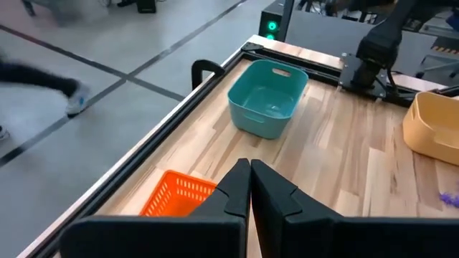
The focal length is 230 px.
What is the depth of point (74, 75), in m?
2.173
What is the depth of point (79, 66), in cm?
228.7
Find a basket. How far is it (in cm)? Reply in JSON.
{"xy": [265, 92], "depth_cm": 63.3}
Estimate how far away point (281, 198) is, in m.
0.067
